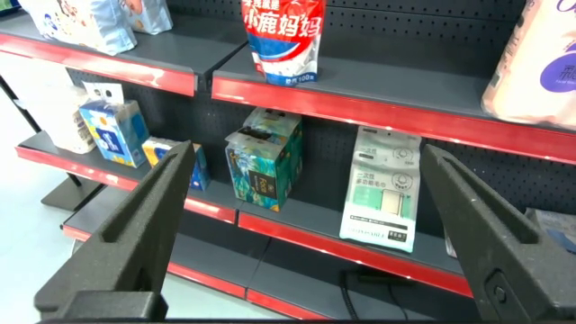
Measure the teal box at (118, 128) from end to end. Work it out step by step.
Physical span ≈ 19.4 cm
Edge pixels: (105, 102), (138, 166)
Apparent span = √((138 − 105)² + (166 − 102)²) = 72 px
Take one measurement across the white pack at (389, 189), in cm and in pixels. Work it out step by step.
Physical span ≈ 16.4 cm
Edge pixels: (349, 182), (417, 194)
Apparent span = √((417 − 349)² + (194 − 182)²) = 69 px
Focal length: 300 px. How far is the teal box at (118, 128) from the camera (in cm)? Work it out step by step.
Distance = focal length × physical span ÷ apparent span = 300 × 19.4 ÷ 72 = 80.8 cm
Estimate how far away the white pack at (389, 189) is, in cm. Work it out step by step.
Distance = focal length × physical span ÷ apparent span = 300 × 16.4 ÷ 69 = 71.3 cm
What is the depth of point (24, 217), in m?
1.285
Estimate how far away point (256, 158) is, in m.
0.665
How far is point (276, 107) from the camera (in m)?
0.501
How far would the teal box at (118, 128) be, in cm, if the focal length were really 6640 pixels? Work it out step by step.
Distance = focal length × physical span ÷ apparent span = 6640 × 19.4 ÷ 72 = 1789.1 cm
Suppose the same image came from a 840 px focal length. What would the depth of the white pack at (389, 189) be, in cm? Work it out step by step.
Distance = focal length × physical span ÷ apparent span = 840 × 16.4 ÷ 69 = 199.7 cm
